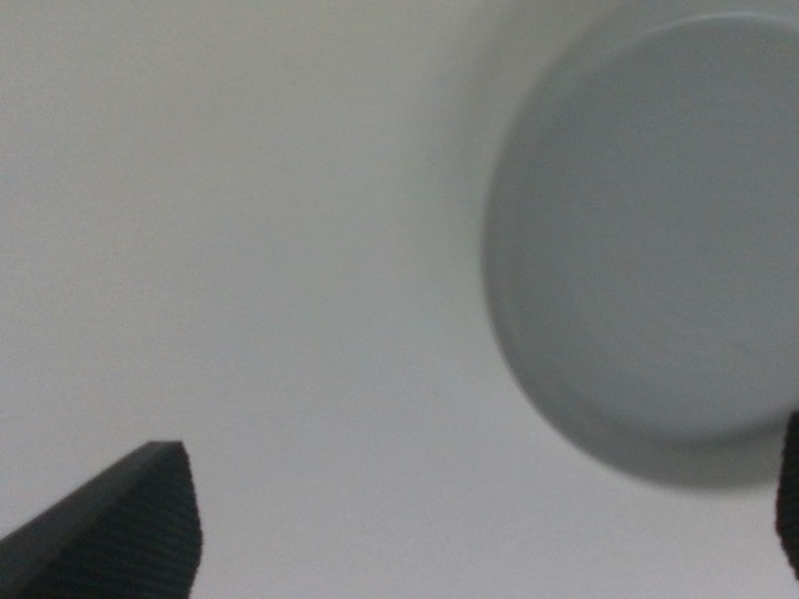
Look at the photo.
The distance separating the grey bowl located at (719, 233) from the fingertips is 20.8 centimeters.
